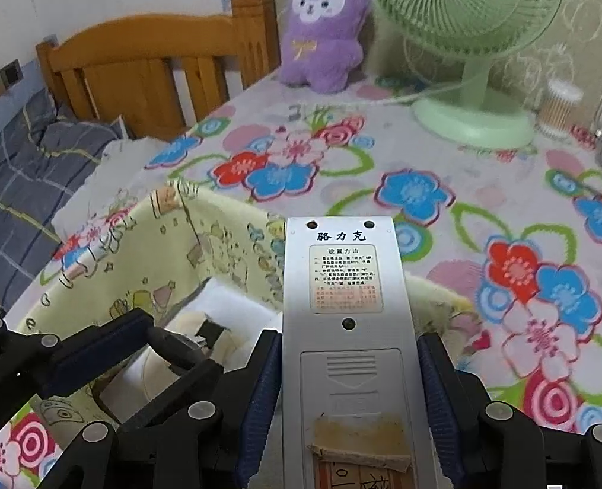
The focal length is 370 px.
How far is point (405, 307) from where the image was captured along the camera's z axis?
12.0 cm

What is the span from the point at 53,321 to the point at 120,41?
84.0 cm

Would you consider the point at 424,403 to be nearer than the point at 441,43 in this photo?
Yes

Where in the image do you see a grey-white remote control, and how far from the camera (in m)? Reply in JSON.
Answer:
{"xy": [347, 347], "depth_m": 0.113}

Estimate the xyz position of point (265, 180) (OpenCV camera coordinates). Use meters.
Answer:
(-0.039, -0.068, 0.384)

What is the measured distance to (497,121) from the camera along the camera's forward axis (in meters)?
0.400

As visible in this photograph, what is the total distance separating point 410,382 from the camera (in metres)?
0.104

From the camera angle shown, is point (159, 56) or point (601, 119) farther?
point (159, 56)

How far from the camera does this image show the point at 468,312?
5.70 inches

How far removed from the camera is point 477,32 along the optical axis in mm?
283

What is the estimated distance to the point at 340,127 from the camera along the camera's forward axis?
0.445 m

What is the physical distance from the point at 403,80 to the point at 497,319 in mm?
446

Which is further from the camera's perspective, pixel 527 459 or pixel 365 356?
pixel 365 356

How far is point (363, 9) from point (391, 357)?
512 millimetres

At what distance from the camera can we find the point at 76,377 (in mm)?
112

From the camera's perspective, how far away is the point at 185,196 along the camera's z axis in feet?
0.750

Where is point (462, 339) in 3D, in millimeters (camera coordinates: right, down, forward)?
(66, 40, 137)

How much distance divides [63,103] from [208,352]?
49.38 inches
